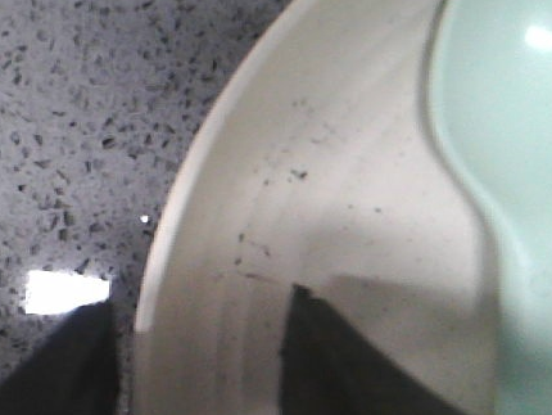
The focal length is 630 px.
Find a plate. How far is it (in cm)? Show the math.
Pixel: (315, 183)
Endpoints: (160, 221), (482, 228)
Size in pixels = √((482 - 160)² + (228 - 221)²) = 322 px
Physical size ≈ 6.5 cm
Depth = focal length × physical size / size in pixels = 630 × 6.5 / 322 = 12.7 cm
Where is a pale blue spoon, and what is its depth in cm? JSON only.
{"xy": [517, 89], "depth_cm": 12.2}
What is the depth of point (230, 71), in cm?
13.1
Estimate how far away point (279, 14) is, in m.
0.129
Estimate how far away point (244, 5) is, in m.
0.130
